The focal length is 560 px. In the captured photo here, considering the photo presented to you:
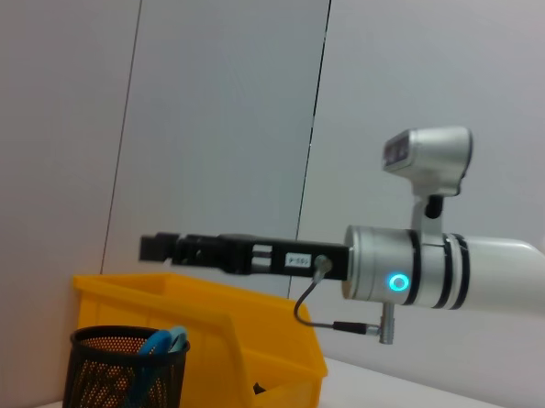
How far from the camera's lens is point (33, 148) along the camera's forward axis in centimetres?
49.2

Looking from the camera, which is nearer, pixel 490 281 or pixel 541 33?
pixel 490 281

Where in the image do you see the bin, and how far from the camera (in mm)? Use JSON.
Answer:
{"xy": [206, 329], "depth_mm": 462}

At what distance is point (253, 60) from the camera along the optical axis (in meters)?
0.767

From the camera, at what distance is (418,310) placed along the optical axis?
828 mm

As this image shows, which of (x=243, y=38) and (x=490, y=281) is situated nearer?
(x=490, y=281)

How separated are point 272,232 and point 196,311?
404 millimetres

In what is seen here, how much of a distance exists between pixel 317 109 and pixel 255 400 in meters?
0.586

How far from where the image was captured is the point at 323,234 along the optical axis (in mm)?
905

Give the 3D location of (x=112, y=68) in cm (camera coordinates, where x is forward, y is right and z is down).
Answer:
(55.7, -15.9, -13.5)

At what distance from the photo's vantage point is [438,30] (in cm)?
84.9

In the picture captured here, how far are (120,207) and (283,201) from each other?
0.342 meters

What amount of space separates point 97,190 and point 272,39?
1.216 feet

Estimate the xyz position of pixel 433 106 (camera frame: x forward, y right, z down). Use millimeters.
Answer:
(842, 241, -146)

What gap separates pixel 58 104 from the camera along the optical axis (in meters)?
0.509

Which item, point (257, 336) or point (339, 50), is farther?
point (339, 50)

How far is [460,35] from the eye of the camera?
0.834m

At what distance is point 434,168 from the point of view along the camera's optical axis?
380 millimetres
